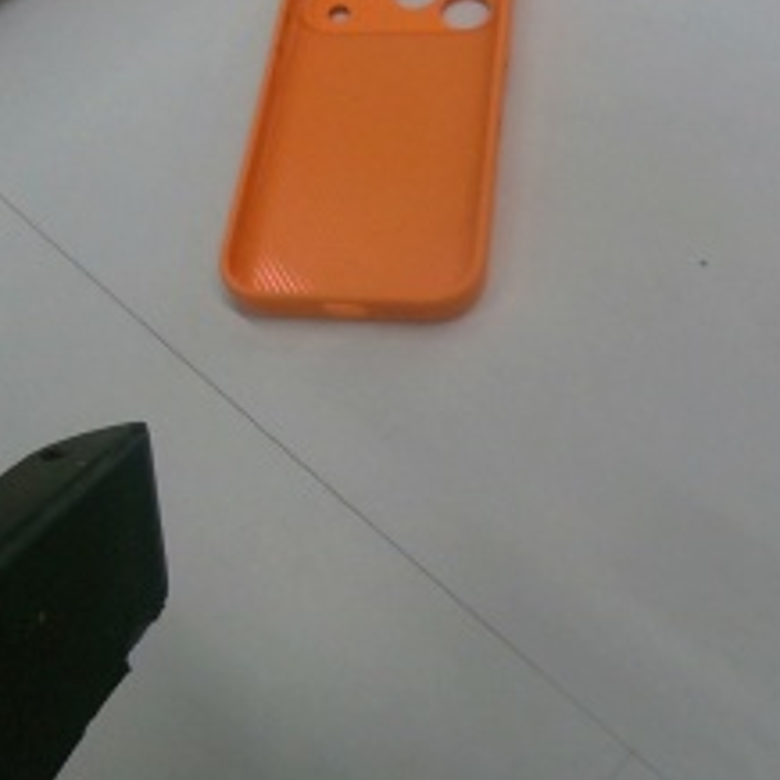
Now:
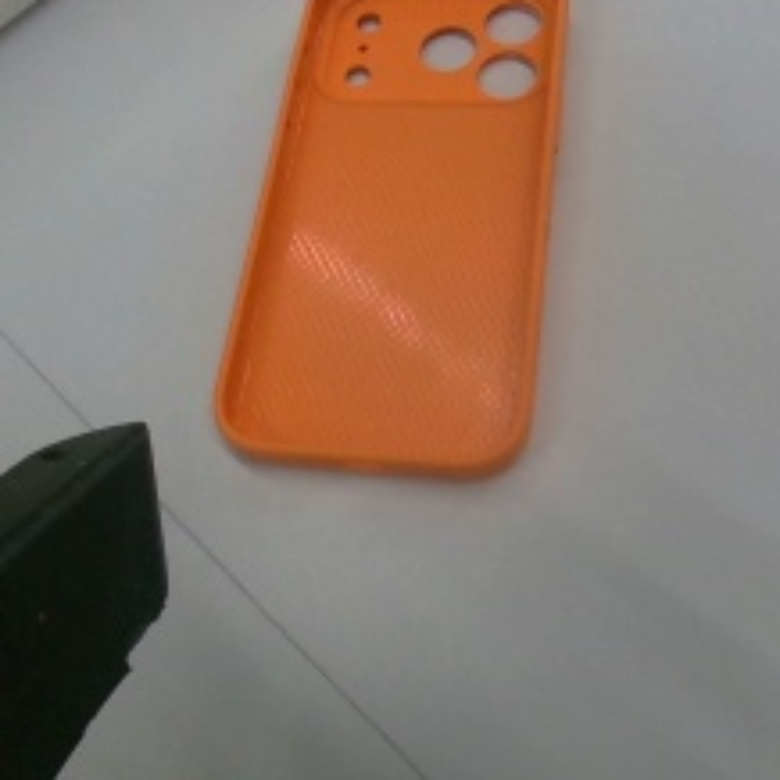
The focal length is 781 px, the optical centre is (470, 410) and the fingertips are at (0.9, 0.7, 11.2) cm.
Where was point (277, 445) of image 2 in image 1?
[273, 292]
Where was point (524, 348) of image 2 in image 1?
[478, 211]
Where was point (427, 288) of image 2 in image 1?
[397, 172]
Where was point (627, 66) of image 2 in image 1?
[566, 3]
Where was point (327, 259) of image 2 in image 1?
[313, 153]
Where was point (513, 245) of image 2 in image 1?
[469, 139]
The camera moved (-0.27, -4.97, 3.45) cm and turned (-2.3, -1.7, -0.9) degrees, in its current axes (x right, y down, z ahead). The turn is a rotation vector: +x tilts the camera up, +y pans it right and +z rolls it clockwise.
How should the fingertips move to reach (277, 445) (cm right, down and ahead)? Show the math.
Match in image 1: (273, 292)
Lens distortion: small
Without the rotation = (273, 292) rotated by (2.3, 1.7, 0.9) degrees = (298, 258)
Disparity in y = 258 - 445 = -187 px
Pixels from centre = 258 - 410 = -152 px
Depth = (focal length × move down - pixels from centre × move ahead) / disparity = (781 × (-4.97) - (-152) × 3.45) / (-187) = (-3881.57 - (-524.4)) / (-187) = -3357.17 / (-187) = 18.0 cm
Right of the camera = (x - centre x) × depth / focal length = (277 - 470) × 18.0 / 781 = -4.4 cm
Down from the camera = (y - centre y) × depth / focal length = (445 - 410) × 18.0 / 781 = 0.8 cm
From the fingertips = (right, down, depth) - fingertips = (-4.4, 0.8, 18.0) - (0.9, 0.7, 11.2) = (-5.3, 0.1, 6.8) cm
Between the fingers? no
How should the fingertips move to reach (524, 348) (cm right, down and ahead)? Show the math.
Match in image 1: (478, 211)
Lens distortion: small
Without the rotation = (478, 211) rotated by (2.3, 1.7, 0.9) degrees = (505, 177)
Disparity in y = 177 - 348 = -171 px
Pixels from centre = 177 - 410 = -233 px
Depth = (focal length × move down - pixels from centre × move ahead) / disparity = (781 × (-4.97) - (-233) × 3.45) / (-171) = (-3881.57 - (-803.85)) / (-171) = -3077.72 / (-171) = 18.0 cm
Right of the camera = (x - centre x) × depth / focal length = (524 - 470) × 18.0 / 781 = 1.2 cm
Down from the camera = (y - centre y) × depth / focal length = (348 - 410) × 18.0 / 781 = -1.4 cm
From the fingertips = (right, down, depth) - fingertips = (1.2, -1.4, 18.0) - (0.9, 0.7, 11.2) = (0.3, -2.1, 6.8) cm
Between the fingers? no
